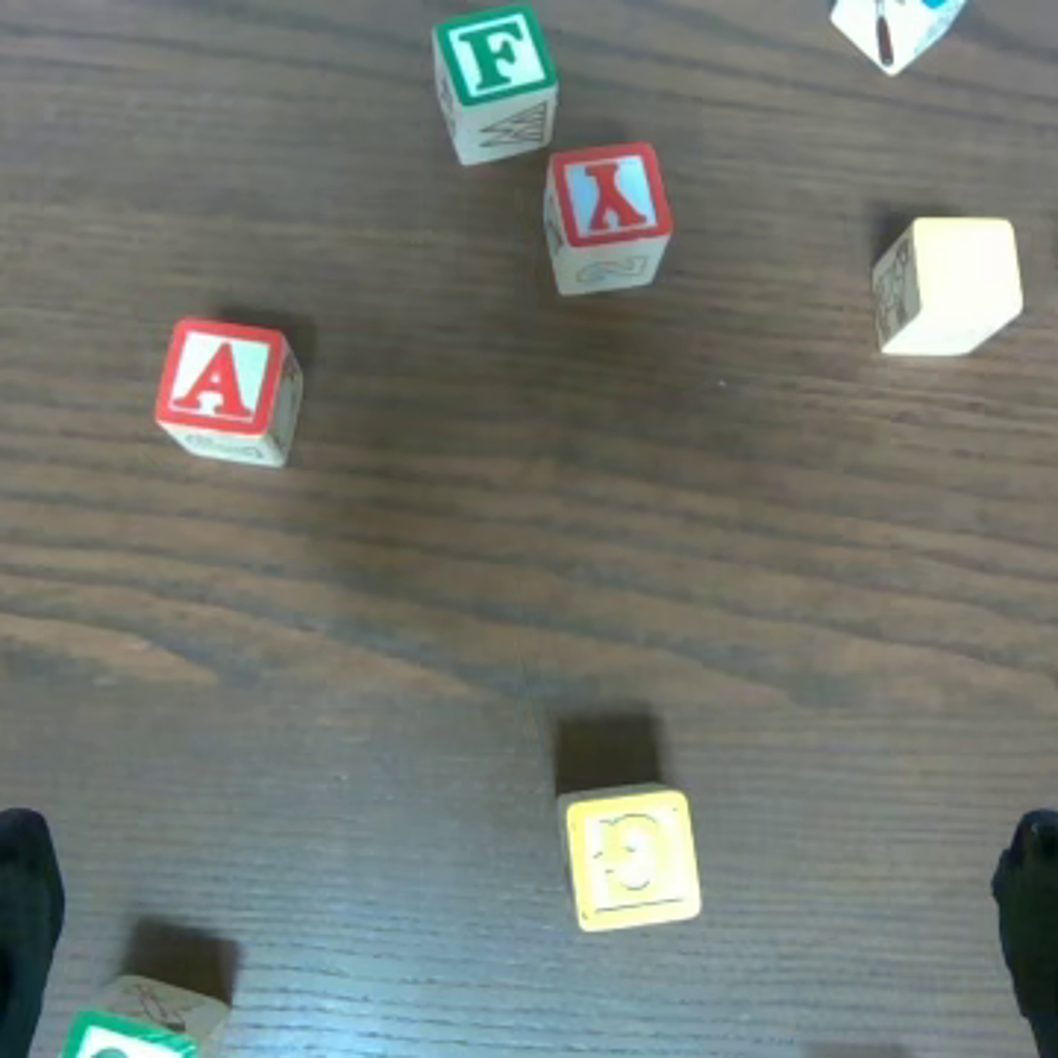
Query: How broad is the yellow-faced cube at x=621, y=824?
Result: 1.2 in
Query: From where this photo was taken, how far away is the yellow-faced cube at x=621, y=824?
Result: 9.1 in
